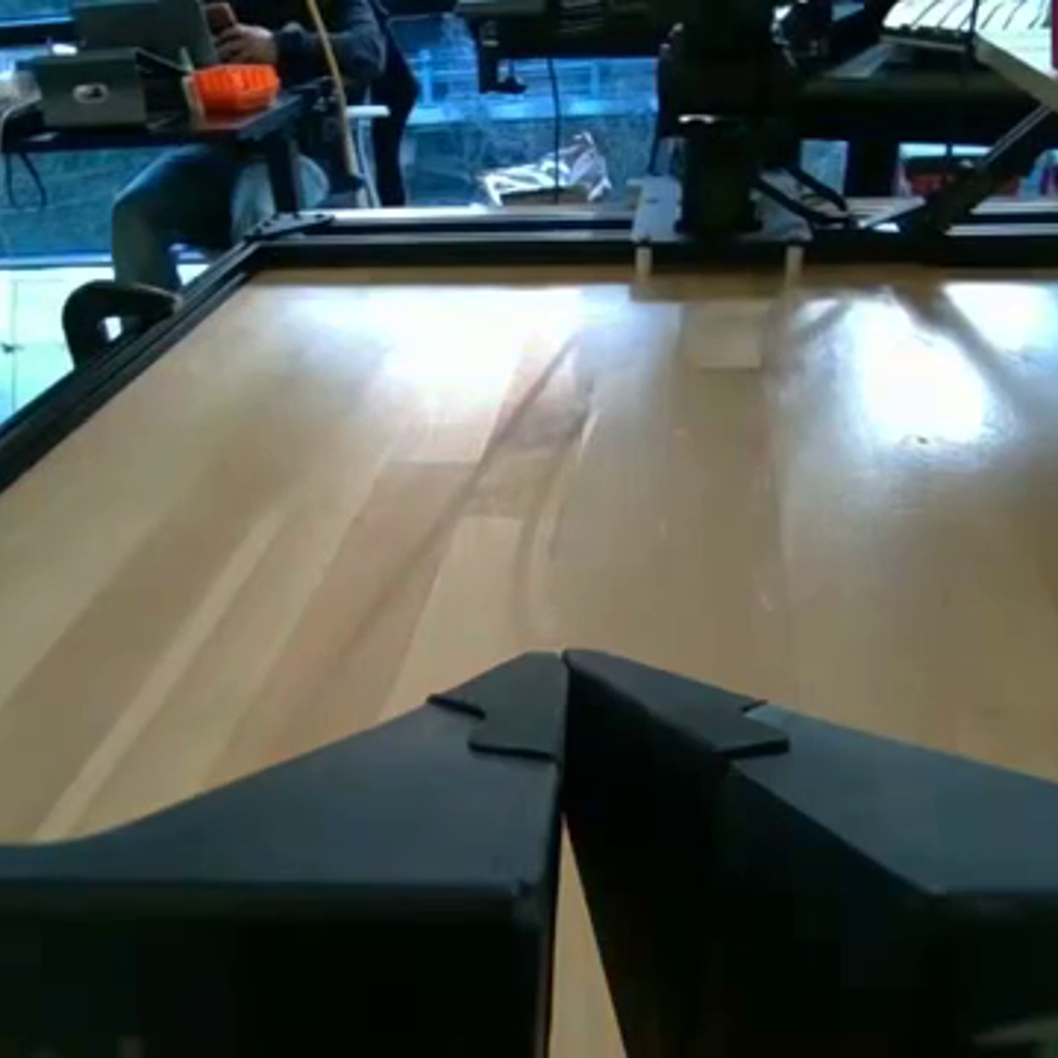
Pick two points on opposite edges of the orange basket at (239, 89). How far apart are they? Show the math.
Physical span ≈ 16.8 cm
Opposite edges: (195, 89), (277, 89)
Apparent span = 277 - 195 = 82 px
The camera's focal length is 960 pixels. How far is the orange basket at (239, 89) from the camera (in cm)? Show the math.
Depth = focal length × physical span / apparent span = 960 × 16.8 / 82 = 196.7 cm
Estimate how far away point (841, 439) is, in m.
0.47
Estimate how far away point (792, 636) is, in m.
0.35
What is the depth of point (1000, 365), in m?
0.53
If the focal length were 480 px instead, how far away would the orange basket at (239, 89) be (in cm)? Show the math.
Depth = focal length × physical span / apparent span = 480 × 16.8 / 82 = 98.3 cm
